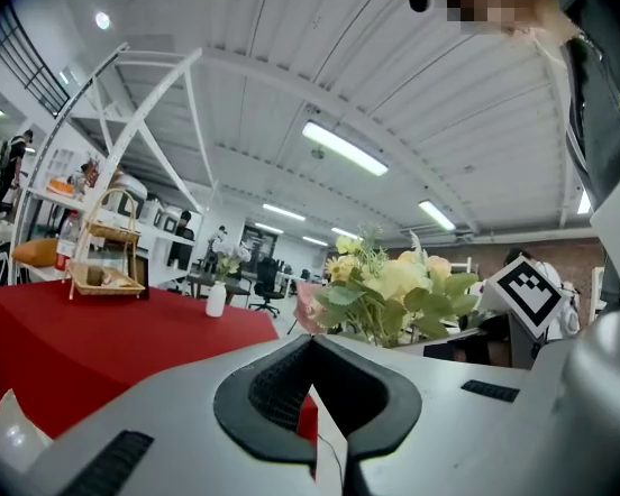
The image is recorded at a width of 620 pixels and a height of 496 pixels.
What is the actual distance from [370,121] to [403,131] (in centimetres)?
45.6

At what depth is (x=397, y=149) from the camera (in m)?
1.903

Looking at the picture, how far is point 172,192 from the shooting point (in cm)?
134.7

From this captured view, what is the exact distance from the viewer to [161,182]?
1.184m

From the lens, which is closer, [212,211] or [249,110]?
[249,110]

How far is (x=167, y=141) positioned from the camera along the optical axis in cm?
120.4

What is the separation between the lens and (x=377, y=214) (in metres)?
4.292

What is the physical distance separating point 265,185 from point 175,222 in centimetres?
293.2

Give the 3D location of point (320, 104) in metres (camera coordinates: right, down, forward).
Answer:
(0.117, -1.525, 1.508)

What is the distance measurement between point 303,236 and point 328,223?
830mm

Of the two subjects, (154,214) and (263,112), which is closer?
(154,214)

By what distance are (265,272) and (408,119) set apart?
11.390 feet

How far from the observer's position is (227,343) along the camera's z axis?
40.4cm

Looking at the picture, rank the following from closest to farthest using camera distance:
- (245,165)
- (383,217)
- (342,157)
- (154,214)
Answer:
(154,214) → (342,157) → (245,165) → (383,217)

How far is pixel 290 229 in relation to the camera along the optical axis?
16.002 feet

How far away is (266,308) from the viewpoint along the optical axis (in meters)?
3.292

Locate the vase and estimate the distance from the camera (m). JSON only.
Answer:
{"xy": [216, 299], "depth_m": 0.559}

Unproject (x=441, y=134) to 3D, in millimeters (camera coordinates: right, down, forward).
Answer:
(1583, -1382, 1529)
